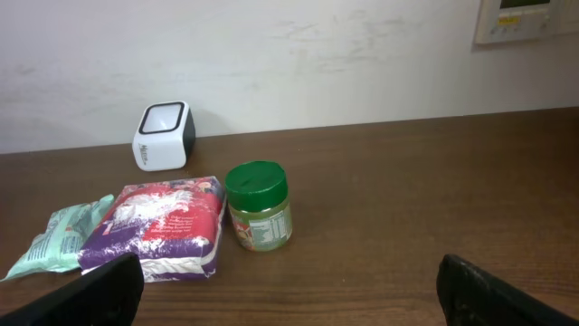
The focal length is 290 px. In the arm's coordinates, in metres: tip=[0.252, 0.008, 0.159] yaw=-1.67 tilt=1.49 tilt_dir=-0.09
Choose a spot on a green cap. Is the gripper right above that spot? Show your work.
Green cap: at (256, 182)
Going straight down, the gripper lands: below the image
Offset right in the image ~ -0.041 m
Offset up in the image ~ 0.191 m
Image right, in the arm's axes = (cos(yaw), sin(yaw)) = (cos(-1.67), sin(-1.67)) = (-0.099, -0.995)
Image up, in the arm's axes = (-sin(yaw), cos(yaw)) = (0.995, -0.099)
Move = offset right * image right + offset up * image up = -0.041 * (-0.099, -0.995) + 0.191 * (0.995, -0.099) = (0.194, 0.022) m
New position = tip + move = (0.252, 0.008) + (0.194, 0.022) = (0.446, 0.030) m
Length of the move = sqrt(0.194**2 + 0.022**2) = 0.195 m
Lined up (within 0.02 m)? 0.195 >= 0.02, so no
